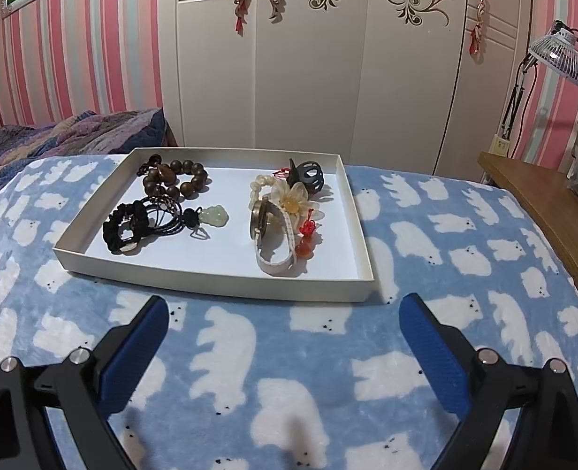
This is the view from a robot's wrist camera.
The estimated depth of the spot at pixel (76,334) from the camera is 21 cm.
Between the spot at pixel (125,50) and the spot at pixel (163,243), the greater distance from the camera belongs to the spot at pixel (125,50).
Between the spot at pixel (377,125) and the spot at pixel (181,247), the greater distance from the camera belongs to the spot at pixel (377,125).
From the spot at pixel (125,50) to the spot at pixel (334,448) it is 205 cm.
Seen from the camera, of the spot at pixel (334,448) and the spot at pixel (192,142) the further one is the spot at pixel (192,142).
